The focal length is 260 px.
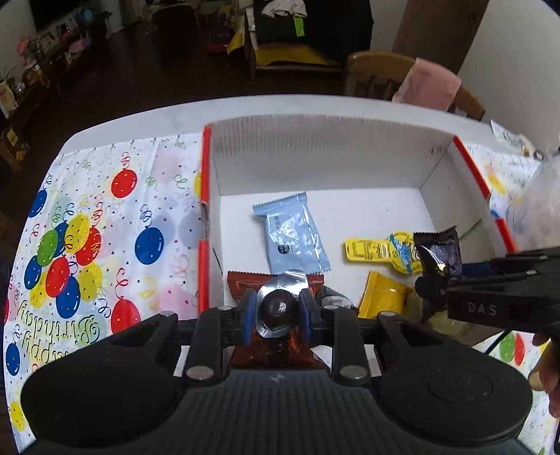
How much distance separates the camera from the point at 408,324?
82mm

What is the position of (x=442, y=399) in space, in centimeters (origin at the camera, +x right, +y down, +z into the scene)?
(3.7, 3.7, 4.1)

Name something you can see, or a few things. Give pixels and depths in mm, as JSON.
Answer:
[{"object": "small yellow pouch", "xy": [383, 294], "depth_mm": 248}, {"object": "pale blue packet", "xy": [292, 238], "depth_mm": 267}, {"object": "foil candy", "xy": [278, 306], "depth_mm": 150}, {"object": "yellow packet", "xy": [378, 250], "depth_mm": 272}, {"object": "balloon cloth", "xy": [91, 224], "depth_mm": 277}]

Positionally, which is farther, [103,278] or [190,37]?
[190,37]

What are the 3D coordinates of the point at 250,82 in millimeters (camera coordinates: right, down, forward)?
(-190, -1089, 1663)

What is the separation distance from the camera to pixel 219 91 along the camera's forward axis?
1600 mm

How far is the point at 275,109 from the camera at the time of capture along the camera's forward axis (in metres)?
0.397

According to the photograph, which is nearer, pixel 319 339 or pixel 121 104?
pixel 319 339

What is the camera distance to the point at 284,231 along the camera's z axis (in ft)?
0.879

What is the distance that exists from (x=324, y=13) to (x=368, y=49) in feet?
1.667

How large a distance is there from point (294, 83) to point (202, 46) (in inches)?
47.04

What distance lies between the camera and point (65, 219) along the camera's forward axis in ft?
0.908

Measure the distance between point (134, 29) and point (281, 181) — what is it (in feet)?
13.986

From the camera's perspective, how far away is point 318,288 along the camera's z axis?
234 millimetres

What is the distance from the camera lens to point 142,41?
7.337 ft

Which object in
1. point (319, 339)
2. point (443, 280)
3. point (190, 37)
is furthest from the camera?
point (190, 37)

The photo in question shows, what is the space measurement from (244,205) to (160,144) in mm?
174

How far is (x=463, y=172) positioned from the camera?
0.781ft
